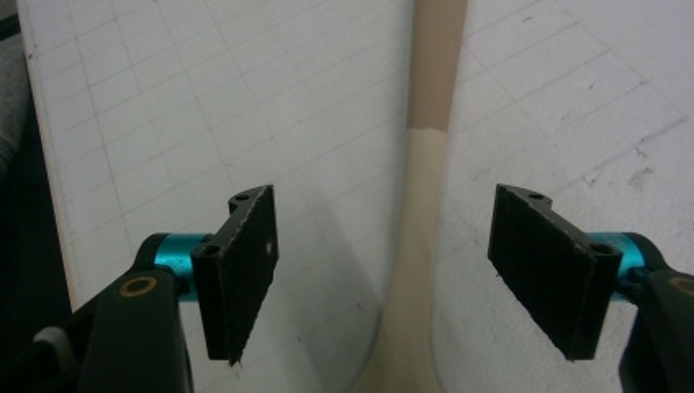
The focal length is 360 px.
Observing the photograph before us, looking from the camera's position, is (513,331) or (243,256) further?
(513,331)

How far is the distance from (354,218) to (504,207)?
2.27 inches

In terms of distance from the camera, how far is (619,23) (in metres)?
0.152

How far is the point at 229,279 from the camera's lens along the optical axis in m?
0.066

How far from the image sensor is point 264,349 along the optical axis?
122 mm

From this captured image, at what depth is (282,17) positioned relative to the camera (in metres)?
0.178

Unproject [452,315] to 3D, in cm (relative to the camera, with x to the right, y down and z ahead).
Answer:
(3.5, 4.0, 11.8)

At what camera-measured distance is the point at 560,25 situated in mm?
156

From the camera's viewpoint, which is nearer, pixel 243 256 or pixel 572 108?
pixel 243 256

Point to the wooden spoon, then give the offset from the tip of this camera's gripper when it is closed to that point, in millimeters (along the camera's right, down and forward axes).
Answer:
[426, 164], offset (22, -19, 27)

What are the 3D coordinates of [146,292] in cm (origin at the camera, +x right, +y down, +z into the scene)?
(-3.4, 1.7, 6.1)

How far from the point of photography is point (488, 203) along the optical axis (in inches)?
5.15

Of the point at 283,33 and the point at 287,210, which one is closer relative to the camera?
the point at 287,210

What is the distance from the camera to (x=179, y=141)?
15.8cm

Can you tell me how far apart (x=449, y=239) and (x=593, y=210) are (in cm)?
5.2

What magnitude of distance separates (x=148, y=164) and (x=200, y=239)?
0.102 meters

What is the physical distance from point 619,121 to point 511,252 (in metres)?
0.090

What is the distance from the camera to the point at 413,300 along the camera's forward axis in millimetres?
121
